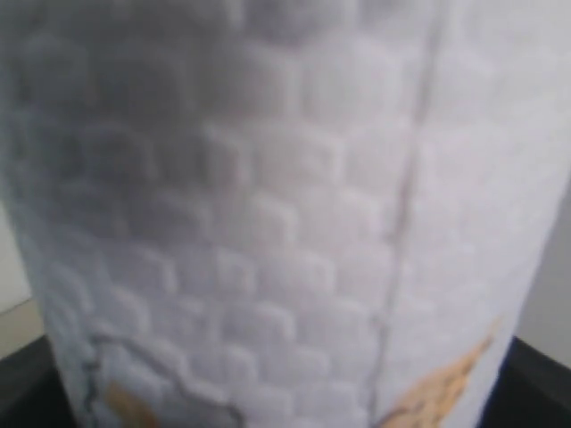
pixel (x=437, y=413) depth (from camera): 6 centimeters
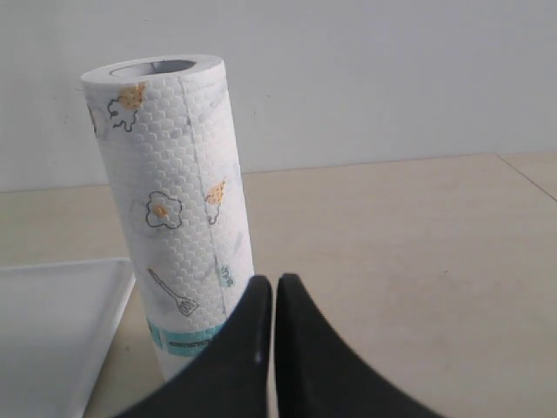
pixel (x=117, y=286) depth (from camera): 46 centimeters
